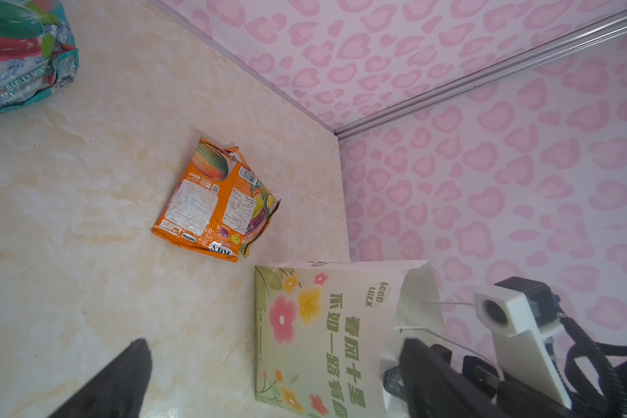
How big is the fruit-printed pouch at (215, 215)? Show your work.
Real span ≈ 15.9 cm
Edge pixels: (196, 251), (245, 161)
Span in the image = √((245 − 196)² + (251 − 161)²) = 102 px
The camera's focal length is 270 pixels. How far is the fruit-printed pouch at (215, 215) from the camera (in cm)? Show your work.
Depth = focal length × real span / span in the image = 270 × 15.9 / 102 = 42.1 cm
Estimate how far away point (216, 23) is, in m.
0.507
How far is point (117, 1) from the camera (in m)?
0.377
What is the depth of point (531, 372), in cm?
21.9
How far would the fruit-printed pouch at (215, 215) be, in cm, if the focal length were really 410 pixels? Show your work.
Depth = focal length × real span / span in the image = 410 × 15.9 / 102 = 63.9 cm
